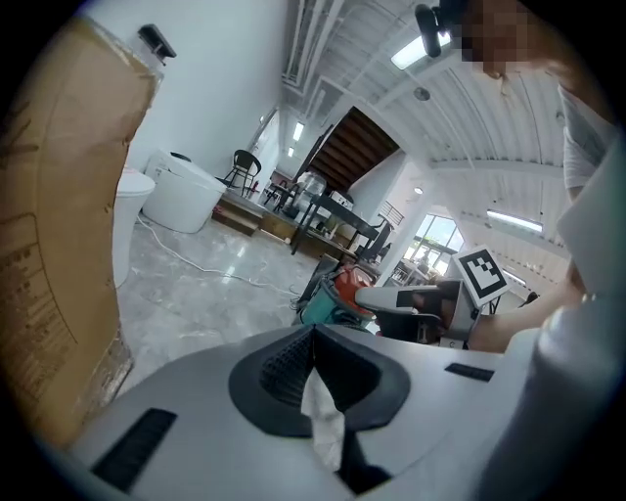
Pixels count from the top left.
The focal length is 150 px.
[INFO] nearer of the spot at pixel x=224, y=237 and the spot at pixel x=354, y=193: spot at pixel x=224, y=237
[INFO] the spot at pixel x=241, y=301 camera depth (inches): 28
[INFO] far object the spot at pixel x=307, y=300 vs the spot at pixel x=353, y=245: spot at pixel x=353, y=245
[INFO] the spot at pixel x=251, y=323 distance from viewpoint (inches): 25
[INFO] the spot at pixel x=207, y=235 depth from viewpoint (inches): 44
